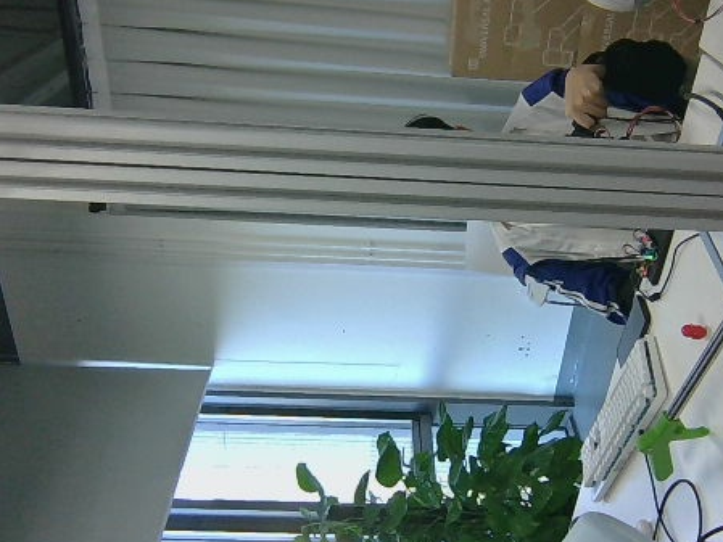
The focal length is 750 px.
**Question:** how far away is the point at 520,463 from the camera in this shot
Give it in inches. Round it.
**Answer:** ~121 inches

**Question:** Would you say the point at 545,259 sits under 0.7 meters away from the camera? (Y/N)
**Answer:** N

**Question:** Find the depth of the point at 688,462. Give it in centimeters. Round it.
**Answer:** ~115 centimeters

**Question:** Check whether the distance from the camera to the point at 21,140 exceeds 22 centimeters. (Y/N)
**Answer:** Y

